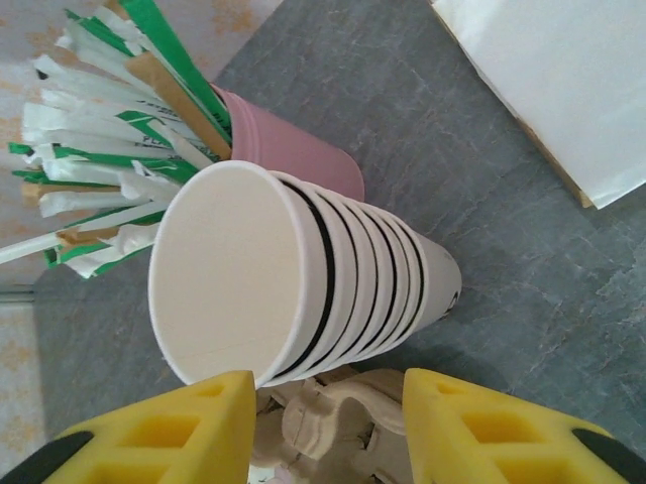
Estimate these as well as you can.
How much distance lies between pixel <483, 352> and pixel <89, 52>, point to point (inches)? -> About 12.6 in apart.
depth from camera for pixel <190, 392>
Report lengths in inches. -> Approximately 3.1 in.
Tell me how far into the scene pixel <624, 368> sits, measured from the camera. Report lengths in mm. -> Somewhere near 243 mm.
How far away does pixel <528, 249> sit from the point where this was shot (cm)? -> 28.0 cm, roughly.
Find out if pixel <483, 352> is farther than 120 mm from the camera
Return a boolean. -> True
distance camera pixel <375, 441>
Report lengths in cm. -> About 28.3 cm from the camera.
